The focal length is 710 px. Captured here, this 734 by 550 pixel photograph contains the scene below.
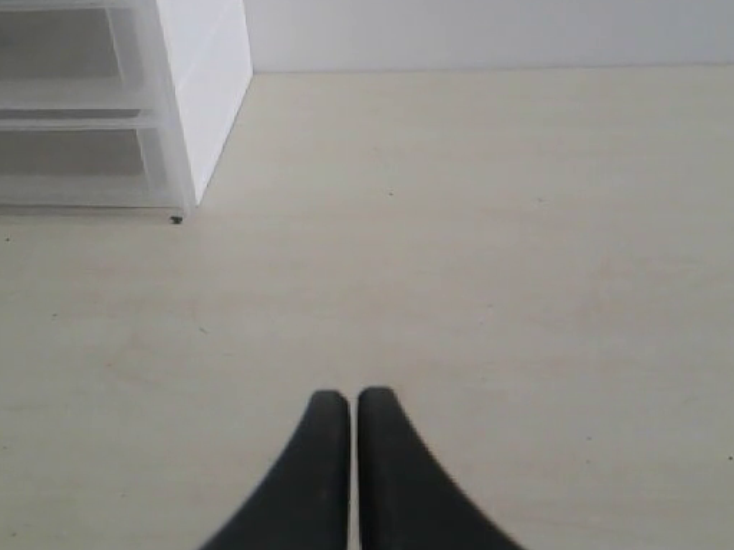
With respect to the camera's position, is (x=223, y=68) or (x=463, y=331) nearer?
(x=463, y=331)

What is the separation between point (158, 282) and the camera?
1.374 ft

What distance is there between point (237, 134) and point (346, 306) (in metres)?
0.23

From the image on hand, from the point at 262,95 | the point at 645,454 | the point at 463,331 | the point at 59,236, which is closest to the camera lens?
the point at 645,454

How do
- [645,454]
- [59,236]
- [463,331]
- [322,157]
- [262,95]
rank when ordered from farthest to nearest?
[262,95] > [322,157] > [59,236] > [463,331] > [645,454]

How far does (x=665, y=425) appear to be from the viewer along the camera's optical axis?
327 millimetres

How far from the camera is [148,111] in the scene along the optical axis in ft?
1.41

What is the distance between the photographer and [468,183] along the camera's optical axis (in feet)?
1.63

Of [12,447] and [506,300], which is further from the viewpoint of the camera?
[506,300]

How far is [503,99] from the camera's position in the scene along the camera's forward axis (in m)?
0.60

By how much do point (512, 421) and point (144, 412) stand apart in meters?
0.17

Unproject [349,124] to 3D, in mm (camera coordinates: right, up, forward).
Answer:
(-14, 123, 572)

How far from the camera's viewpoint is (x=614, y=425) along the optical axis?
32.8cm

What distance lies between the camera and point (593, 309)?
0.39 metres

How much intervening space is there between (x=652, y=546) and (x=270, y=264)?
0.25 meters

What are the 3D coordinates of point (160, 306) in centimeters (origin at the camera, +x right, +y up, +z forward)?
(-11.7, -1.8, 40.1)

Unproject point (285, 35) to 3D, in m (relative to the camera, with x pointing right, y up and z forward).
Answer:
(-0.074, 0.217, 0.632)

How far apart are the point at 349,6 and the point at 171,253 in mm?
301

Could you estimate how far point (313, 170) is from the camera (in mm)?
516

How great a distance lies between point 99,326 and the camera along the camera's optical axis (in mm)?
390

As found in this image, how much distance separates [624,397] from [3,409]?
29.7cm

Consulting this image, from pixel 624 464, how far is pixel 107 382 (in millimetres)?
247
